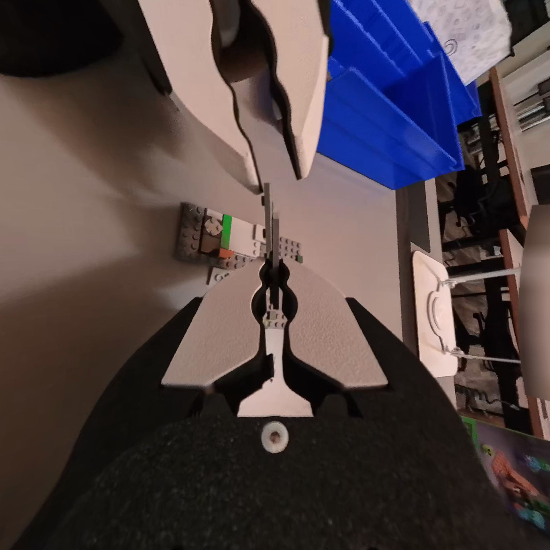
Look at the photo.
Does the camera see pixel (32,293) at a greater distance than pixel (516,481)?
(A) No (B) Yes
(A)
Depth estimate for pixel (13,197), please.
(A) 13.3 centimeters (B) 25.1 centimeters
(A)
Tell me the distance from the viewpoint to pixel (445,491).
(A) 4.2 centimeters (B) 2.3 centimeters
(A)
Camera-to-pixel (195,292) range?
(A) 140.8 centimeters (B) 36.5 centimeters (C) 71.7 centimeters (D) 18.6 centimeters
(D)
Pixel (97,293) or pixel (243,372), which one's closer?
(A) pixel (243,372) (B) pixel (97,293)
(A)
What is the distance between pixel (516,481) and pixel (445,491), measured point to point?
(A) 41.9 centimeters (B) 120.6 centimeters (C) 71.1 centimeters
(A)
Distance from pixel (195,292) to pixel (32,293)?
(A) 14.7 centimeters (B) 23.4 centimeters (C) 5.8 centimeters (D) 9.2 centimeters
(D)
